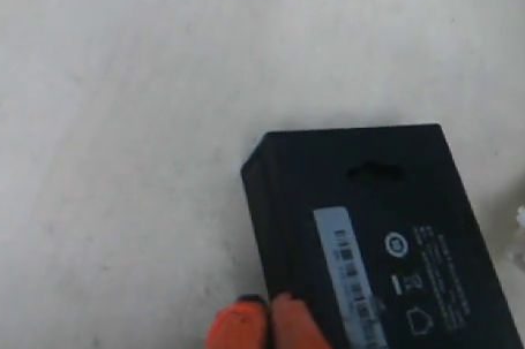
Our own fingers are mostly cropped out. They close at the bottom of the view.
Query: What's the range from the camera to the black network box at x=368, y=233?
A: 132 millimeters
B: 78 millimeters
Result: A
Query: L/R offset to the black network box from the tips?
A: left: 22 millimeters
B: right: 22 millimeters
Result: B
